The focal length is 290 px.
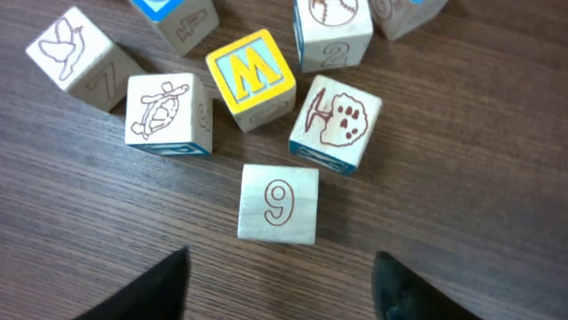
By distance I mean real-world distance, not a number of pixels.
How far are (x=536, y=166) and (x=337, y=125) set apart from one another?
10.9 cm

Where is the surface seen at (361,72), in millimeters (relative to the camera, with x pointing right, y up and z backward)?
(42, 46, -152)

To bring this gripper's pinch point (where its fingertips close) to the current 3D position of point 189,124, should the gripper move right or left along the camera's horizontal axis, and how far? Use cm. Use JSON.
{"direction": "left", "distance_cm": 3.8}

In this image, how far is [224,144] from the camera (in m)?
0.148

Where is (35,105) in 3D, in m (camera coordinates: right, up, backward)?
(-0.133, 0.029, -0.154)

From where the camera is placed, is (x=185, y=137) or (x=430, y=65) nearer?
(x=185, y=137)

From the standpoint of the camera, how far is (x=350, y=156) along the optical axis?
0.115 m

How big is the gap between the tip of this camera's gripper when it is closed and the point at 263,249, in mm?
47

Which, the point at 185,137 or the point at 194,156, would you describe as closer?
the point at 185,137

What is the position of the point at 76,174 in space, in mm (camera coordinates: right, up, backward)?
(-106, -8, -148)

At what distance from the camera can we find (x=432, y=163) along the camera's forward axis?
0.144m

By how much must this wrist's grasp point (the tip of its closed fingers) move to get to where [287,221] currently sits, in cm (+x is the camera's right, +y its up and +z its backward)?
(0.3, 1.0, -1.7)

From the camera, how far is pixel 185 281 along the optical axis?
9.3 cm

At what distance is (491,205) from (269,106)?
0.119m

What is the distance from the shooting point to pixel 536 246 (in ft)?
0.449

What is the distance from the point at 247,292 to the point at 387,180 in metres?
0.087

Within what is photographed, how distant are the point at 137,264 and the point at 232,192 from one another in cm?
5.8

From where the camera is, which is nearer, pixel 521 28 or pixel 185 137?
pixel 185 137

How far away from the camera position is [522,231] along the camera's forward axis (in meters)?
0.138

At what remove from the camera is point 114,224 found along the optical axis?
14.3cm

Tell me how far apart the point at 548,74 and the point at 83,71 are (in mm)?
226

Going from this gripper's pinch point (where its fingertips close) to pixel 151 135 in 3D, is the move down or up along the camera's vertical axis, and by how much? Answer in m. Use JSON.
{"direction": "up", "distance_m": 0.045}

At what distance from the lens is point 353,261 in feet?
0.452

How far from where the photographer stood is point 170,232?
5.59 inches

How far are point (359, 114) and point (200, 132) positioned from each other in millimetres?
69
